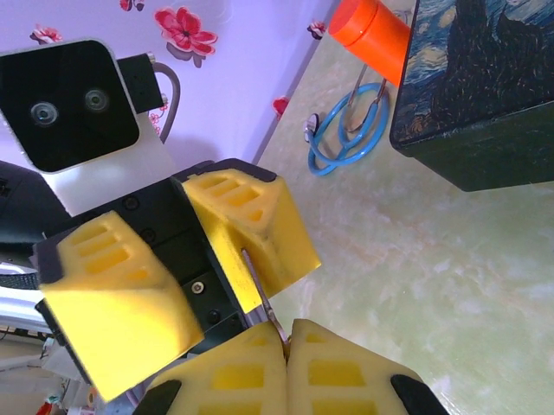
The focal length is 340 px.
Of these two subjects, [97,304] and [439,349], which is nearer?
[97,304]

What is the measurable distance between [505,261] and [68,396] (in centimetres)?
130.2

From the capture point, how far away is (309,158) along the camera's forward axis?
19.47 inches

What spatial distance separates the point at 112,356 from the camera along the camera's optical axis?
7.5 centimetres

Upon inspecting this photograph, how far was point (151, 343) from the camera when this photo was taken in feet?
0.243

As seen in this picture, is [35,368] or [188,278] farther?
[35,368]

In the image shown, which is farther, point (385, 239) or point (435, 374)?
point (385, 239)

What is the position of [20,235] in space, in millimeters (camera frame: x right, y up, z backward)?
(-142, -15, -182)

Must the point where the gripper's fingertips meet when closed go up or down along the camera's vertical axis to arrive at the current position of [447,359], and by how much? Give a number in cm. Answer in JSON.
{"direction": "down", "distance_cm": 7.1}

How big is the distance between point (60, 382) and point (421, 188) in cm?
133.4

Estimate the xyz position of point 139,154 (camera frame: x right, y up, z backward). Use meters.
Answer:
(-0.059, 0.023, -0.142)

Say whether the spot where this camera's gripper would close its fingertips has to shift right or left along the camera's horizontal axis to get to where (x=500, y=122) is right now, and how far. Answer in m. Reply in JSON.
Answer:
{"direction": "right", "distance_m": 0.115}

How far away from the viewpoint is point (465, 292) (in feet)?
0.798

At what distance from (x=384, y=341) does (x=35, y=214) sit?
270 millimetres

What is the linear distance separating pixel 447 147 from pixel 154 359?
0.681ft

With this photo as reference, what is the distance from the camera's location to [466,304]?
240mm

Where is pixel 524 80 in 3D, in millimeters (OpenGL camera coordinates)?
(126, 65, -171)

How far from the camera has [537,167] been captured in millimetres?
210

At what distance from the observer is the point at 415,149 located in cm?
22.7

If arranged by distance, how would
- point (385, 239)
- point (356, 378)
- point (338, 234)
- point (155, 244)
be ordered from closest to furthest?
point (356, 378) → point (155, 244) → point (385, 239) → point (338, 234)

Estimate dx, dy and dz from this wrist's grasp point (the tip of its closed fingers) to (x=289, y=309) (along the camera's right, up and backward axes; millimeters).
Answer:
(11, -89, -321)

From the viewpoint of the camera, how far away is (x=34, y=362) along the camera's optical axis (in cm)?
111.3

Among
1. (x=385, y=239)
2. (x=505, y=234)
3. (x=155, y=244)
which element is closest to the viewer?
(x=155, y=244)

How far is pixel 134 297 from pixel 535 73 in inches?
8.10

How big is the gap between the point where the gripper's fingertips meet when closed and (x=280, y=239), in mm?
29

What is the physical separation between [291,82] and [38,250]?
0.703 meters

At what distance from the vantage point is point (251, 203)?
10.3 centimetres
